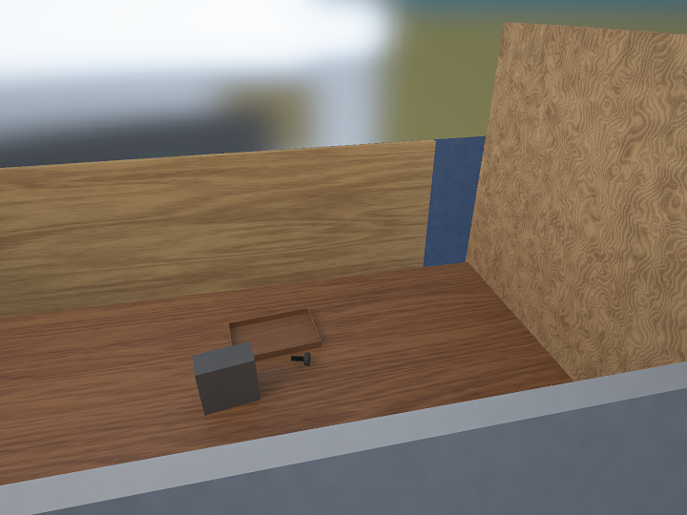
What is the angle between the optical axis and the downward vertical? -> approx. 59 degrees
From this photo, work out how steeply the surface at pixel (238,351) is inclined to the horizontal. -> approx. 0 degrees
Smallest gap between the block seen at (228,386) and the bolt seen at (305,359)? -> approx. 7.1 cm
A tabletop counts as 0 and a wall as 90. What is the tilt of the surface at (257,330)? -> approx. 0 degrees
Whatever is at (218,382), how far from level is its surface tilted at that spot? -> approx. 90 degrees
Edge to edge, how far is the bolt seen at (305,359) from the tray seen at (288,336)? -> approx. 2.1 cm
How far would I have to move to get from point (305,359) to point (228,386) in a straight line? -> approx. 15.1 cm
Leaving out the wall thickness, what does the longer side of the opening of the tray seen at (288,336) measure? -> approx. 16.4 cm
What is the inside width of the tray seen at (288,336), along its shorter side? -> approx. 10.7 cm
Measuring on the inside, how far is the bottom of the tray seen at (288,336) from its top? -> approx. 1.4 cm
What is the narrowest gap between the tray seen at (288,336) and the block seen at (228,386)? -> approx. 4.6 cm
